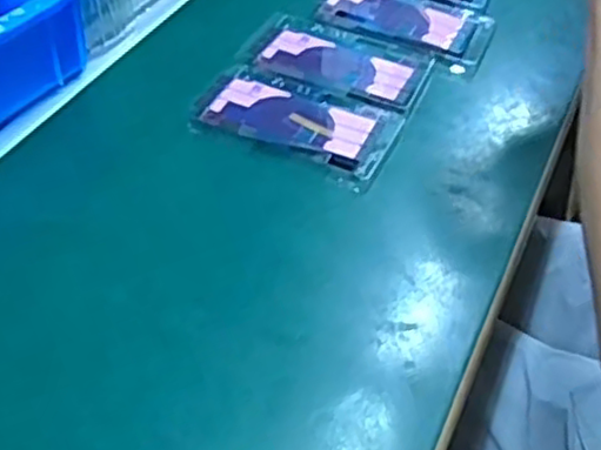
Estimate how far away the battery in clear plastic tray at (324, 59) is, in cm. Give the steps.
Edges: (252, 36), (422, 91)
True span ≈ 12.5 cm
Span in the image = √((422 − 252)² + (91 − 36)²) = 179 px
Focal length ≈ 760 px
Depth = focal length × true span / span in the image = 760 × 12.5 / 179 = 53.1 cm
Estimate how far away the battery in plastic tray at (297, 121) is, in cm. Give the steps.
Edges: (212, 88), (387, 157)
True span ≈ 12.0 cm
Span in the image = √((387 − 212)² + (157 − 88)²) = 188 px
Depth = focal length × true span / span in the image = 760 × 12.0 / 188 = 48.5 cm
